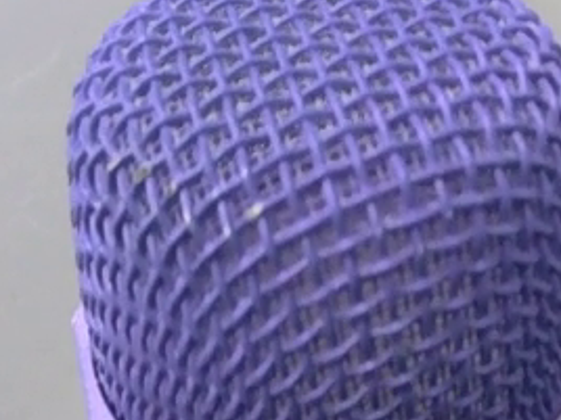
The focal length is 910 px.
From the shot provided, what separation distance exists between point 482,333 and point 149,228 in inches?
1.10

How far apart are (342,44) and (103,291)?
0.094 ft

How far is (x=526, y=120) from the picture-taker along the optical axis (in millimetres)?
71

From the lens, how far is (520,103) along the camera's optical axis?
72mm

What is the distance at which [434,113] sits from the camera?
7.0cm

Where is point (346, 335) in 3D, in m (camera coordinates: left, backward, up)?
(-0.005, -0.070, -0.010)

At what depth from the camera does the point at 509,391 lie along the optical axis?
0.076 m

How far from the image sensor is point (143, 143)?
0.072m

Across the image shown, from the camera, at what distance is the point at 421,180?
0.222 ft

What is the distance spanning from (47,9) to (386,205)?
2.095 feet

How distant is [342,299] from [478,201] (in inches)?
0.51

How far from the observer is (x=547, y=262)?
0.242 ft

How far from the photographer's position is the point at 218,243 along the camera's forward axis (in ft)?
0.226

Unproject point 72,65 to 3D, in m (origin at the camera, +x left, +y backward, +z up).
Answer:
(0.149, -0.685, 0.104)

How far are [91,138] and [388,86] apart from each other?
0.95 inches

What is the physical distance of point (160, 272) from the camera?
0.235ft

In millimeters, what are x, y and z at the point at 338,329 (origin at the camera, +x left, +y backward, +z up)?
(-5, -69, -9)
